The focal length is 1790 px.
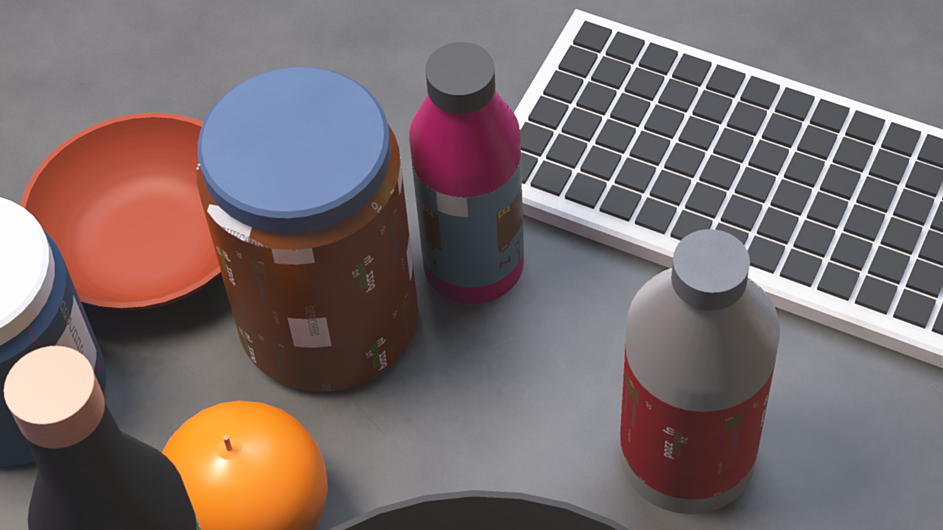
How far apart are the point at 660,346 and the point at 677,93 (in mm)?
243

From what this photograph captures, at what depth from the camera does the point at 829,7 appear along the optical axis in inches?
38.75

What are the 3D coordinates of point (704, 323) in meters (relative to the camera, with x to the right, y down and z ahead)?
(0.093, 0.023, 0.712)

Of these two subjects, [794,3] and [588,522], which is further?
[794,3]

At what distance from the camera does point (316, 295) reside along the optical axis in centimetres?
78.5

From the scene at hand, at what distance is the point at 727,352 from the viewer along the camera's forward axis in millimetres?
718

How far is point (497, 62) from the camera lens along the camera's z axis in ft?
3.189

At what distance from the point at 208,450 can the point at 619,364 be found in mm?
210

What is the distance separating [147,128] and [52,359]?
335mm

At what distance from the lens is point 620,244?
0.893m

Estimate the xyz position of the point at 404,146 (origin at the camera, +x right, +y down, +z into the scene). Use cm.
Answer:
(-3.5, -6.3, 94.2)

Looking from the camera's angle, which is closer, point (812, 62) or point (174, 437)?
point (174, 437)

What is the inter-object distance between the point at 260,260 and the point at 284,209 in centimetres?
3.5

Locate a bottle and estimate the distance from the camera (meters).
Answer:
(697, 377), 0.722 meters

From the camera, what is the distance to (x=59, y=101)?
96.9cm

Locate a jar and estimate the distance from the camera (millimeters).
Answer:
[309, 227], 749 millimeters

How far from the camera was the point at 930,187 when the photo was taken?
0.893 m

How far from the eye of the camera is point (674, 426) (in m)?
0.753

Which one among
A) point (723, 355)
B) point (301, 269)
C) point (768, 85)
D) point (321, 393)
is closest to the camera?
point (723, 355)
